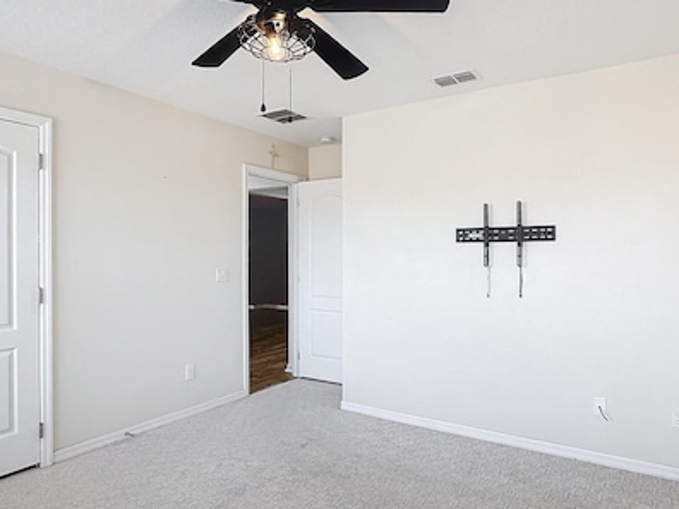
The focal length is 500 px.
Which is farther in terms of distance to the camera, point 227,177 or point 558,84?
point 227,177

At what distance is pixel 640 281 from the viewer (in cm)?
290

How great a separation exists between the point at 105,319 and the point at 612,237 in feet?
11.1

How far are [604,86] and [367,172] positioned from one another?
5.87ft

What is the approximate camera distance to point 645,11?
7.62ft

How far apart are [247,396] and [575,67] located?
3.69 meters

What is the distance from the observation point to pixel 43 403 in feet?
10.5

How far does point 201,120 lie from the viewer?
4.20 metres

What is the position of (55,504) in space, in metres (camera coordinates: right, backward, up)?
(-1.46, -2.71, -1.30)

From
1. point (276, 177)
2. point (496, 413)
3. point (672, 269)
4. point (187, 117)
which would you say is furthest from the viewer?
point (276, 177)

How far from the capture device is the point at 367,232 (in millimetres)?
4066

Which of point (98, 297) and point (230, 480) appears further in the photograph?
point (98, 297)

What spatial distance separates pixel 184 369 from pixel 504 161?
2.91 m

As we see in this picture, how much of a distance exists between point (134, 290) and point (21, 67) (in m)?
1.57

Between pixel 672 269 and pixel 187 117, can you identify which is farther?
pixel 187 117

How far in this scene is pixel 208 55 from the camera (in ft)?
7.37

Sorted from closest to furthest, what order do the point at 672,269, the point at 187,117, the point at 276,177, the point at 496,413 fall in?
the point at 672,269 → the point at 496,413 → the point at 187,117 → the point at 276,177

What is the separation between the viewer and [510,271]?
3.37 metres

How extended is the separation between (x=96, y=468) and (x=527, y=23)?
3512mm

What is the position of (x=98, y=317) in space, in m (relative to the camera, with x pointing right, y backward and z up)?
(-1.62, -3.51, -0.43)

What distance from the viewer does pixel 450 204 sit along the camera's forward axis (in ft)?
11.9

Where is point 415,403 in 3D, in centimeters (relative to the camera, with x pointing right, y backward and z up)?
(59, -381, -113)

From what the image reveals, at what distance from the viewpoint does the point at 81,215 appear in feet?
11.2
